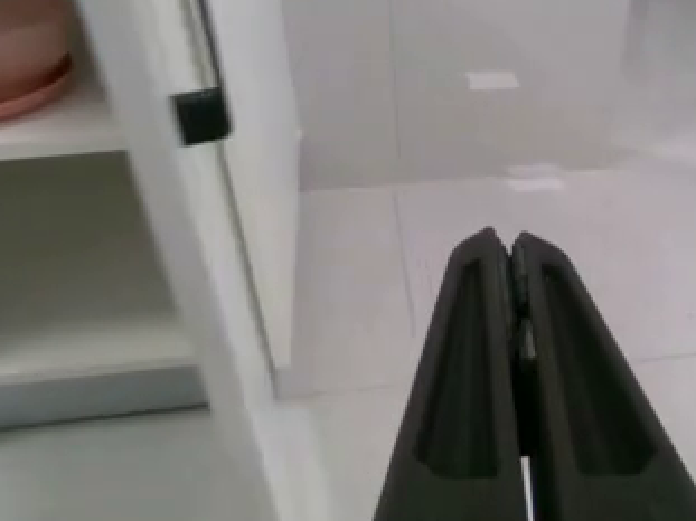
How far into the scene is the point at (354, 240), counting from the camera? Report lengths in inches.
approx. 45.7 in
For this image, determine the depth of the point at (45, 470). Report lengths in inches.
approx. 35.8 in
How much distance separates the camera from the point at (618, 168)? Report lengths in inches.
approx. 48.0 in
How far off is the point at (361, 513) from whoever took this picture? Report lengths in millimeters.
approx. 797 mm
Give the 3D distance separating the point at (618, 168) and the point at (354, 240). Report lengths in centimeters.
approx. 48.0 cm
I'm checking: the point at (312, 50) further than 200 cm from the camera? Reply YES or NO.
NO
